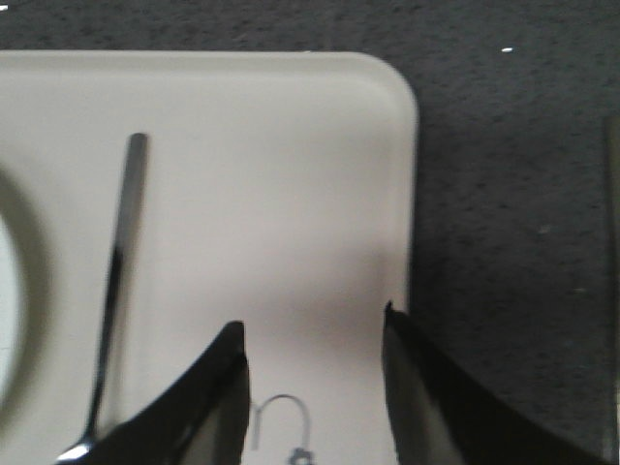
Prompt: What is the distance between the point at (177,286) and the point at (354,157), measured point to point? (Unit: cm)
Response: 10.3

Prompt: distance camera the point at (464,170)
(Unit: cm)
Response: 22.8

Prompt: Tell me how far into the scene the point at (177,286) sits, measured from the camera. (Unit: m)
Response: 0.224

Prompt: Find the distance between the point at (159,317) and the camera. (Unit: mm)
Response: 222

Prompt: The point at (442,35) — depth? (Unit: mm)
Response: 240

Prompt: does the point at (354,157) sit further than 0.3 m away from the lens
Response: no

